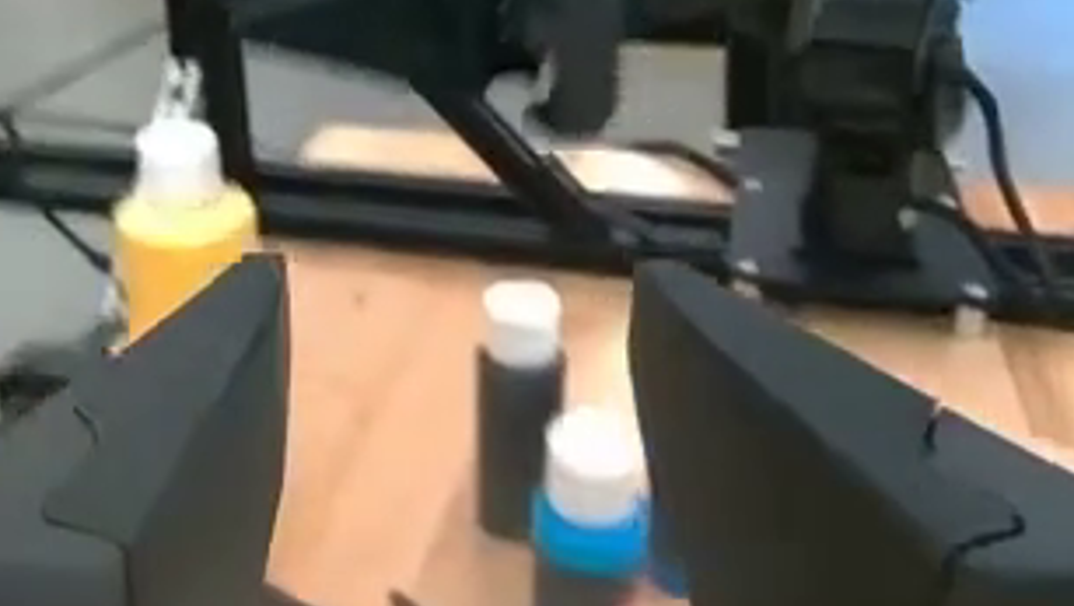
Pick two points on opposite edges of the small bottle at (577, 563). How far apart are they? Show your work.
Actual size ≈ 3.1 cm
Endpoints: (537, 563), (641, 563)
Size in pixels = 641 − 537 = 104 px
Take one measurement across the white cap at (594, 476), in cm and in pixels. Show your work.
Actual size ≈ 3.3 cm
Endpoints: (594, 408), (594, 523)
Size in pixels = 523 − 408 = 115 px
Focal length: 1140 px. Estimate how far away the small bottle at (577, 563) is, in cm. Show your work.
Distance = focal length × actual size ÷ size in pixels = 1140 × 3.1 ÷ 104 = 34.0 cm
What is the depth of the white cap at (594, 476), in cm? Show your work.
Distance = focal length × actual size ÷ size in pixels = 1140 × 3.3 ÷ 115 = 32.7 cm
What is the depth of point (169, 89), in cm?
65.3
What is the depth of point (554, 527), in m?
0.337
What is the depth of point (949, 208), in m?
0.595
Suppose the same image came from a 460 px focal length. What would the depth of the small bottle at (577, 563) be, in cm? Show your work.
Distance = focal length × actual size ÷ size in pixels = 460 × 3.1 ÷ 104 = 13.7 cm
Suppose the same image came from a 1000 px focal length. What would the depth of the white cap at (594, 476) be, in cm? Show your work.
Distance = focal length × actual size ÷ size in pixels = 1000 × 3.3 ÷ 115 = 28.7 cm
